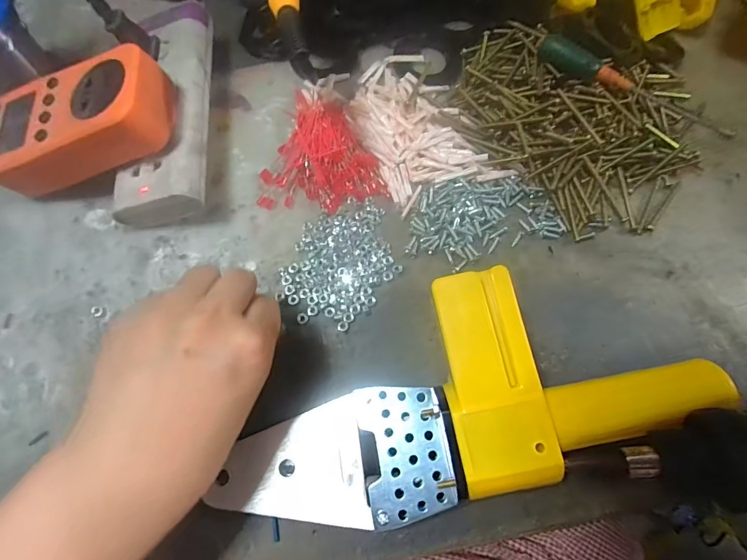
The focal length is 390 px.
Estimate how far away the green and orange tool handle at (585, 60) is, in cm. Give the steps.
Edges: (542, 40), (631, 90)
Actual span parallel to the image plane ≈ 7.8 cm
Apparent span = sqrt((631 - 542)^2 + (90 - 40)^2) = 102 px
Distance = focal length * actual span / apparent span = 390 * 7.8 / 102 = 29.8 cm
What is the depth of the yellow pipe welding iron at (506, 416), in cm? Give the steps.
Edges: (210, 506), (711, 362)
Actual span parallel to the image plane ≈ 28.6 cm
Apparent span = sqrt((711 - 210)^2 + (506 - 362)^2) = 521 px
Distance = focal length * actual span / apparent span = 390 * 28.6 / 521 = 21.4 cm
